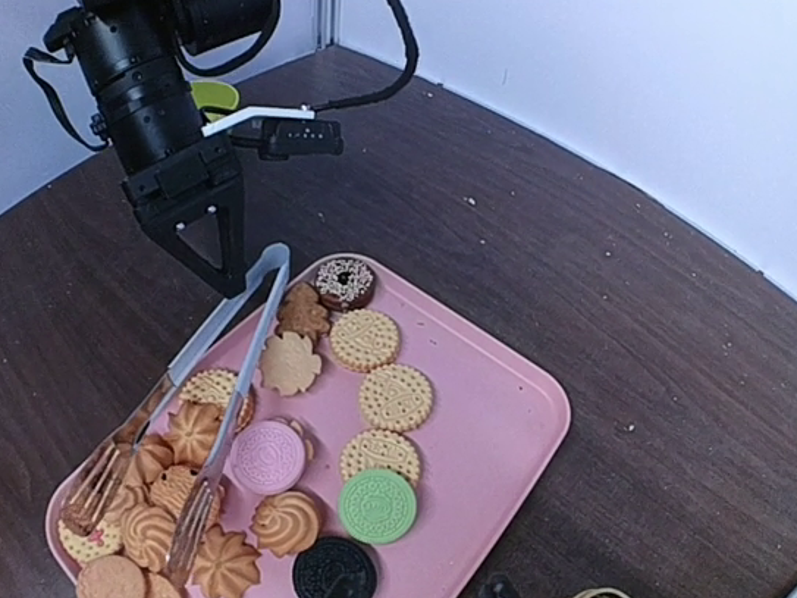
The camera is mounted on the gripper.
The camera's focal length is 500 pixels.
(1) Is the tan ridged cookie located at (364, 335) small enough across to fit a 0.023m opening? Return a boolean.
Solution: False
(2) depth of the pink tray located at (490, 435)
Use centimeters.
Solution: 31.7cm
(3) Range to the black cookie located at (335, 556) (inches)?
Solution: 9.8in
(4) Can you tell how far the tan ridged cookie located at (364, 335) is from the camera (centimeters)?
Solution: 34.0cm
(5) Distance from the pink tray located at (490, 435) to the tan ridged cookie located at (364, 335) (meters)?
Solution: 0.108m
